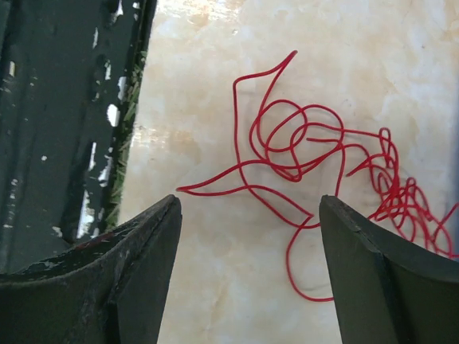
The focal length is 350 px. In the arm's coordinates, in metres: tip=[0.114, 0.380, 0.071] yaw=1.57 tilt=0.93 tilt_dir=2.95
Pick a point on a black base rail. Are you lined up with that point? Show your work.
Black base rail: pixel (26, 105)
Going straight down, the gripper lands at: (227, 193)
Error right in the image ≈ -0.108 m
Error up in the image ≈ 0.048 m
Image right, in the arm's axes = (cos(yaw), sin(yaw)) = (cos(1.57), sin(1.57)) = (0.001, 1.000)
Image up, in the arm's axes = (-sin(yaw), cos(yaw)) = (-1.000, 0.001)
Move = error right * image right + error up * image up = -0.108 * (0.001, 1.000) + 0.048 * (-1.000, 0.001) = (-0.048, -0.108) m
Target = tip + move = (0.114, 0.380) + (-0.048, -0.108) = (0.066, 0.272) m
Distance to move = sqrt((-0.048)^2 + (-0.108)^2) = 0.118 m
Lined up (within 0.02 m)? 0.118 >= 0.02, so no
